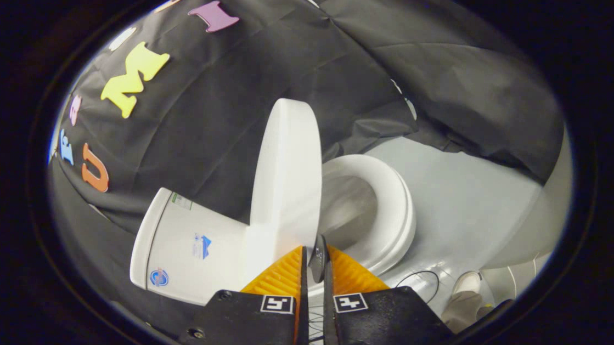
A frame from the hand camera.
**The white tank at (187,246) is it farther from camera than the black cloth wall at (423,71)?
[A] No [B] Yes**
A

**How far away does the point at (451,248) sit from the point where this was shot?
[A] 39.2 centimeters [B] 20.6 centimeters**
A

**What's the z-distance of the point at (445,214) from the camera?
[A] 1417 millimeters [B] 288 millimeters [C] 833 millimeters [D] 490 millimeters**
D

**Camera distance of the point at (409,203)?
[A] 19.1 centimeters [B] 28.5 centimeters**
B

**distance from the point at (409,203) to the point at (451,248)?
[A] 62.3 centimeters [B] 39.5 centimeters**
B

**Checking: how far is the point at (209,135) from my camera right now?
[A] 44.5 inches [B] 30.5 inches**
B

